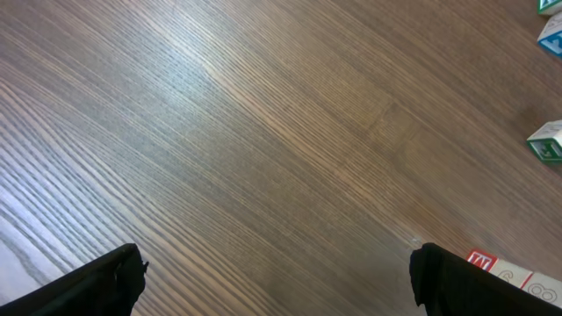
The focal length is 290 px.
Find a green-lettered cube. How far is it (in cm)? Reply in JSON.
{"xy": [545, 140], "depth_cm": 27.0}
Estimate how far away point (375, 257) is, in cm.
27.7
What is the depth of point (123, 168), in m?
0.263
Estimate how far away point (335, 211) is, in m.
0.276
